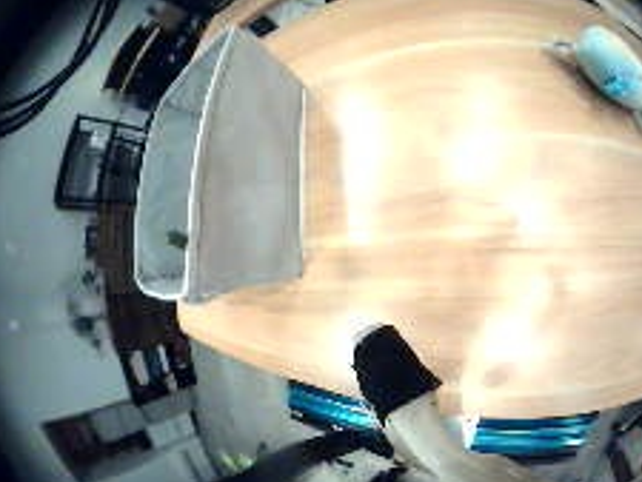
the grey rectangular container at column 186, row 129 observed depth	14.1 inches
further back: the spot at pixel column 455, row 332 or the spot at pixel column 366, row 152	The spot at pixel column 366, row 152
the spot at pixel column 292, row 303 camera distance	11.6 inches
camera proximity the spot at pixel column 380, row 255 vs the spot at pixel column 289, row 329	The spot at pixel column 380, row 255
